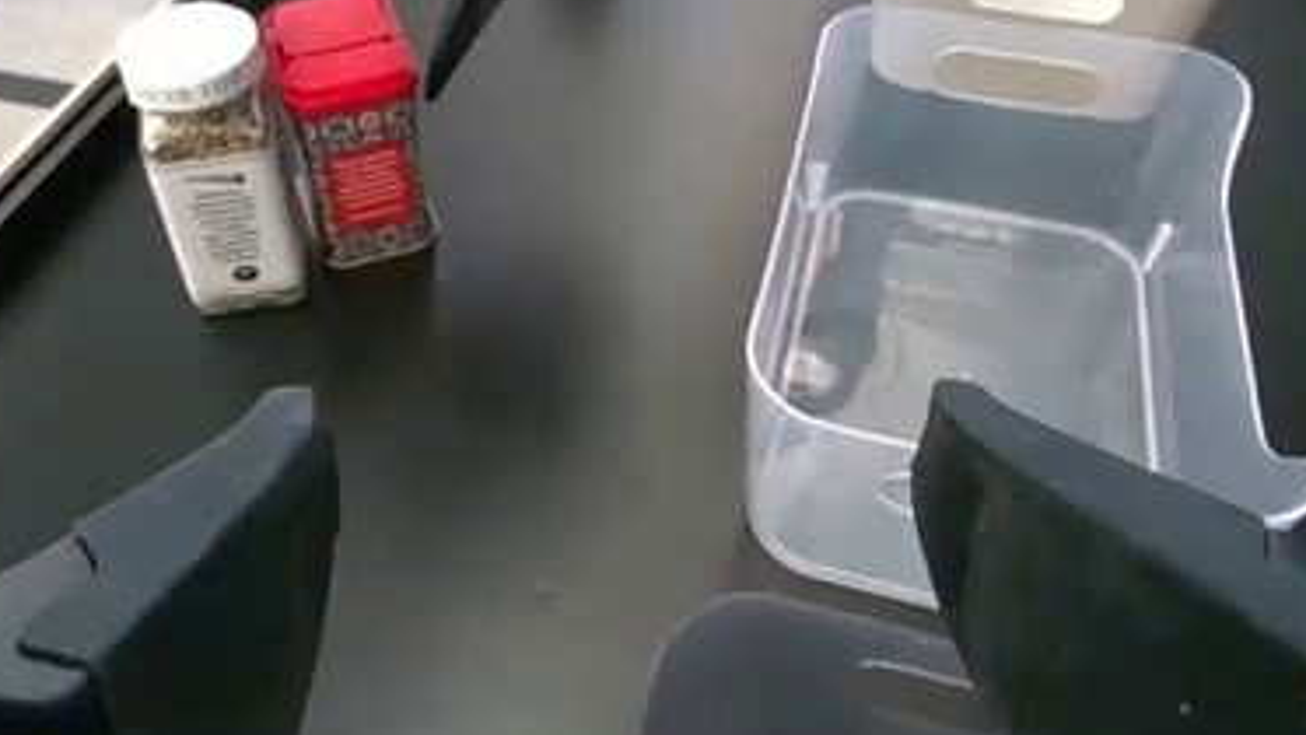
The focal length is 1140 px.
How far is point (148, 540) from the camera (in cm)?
7.2
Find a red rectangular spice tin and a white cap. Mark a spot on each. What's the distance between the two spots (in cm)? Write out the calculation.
Red rectangular spice tin: pixel (351, 134), depth ≈ 41.1 cm
White cap: pixel (190, 54), depth ≈ 36.8 cm
Offset in the image plane ≈ 5.1 cm
Depth offset = 41.1 − 36.8 = 4.3 cm
Total distance = √(offset in the image plane² + depth offset²) = √(5.1² + 4.3²) = 6.7 cm
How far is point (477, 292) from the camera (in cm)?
44.7
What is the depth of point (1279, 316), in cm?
42.2
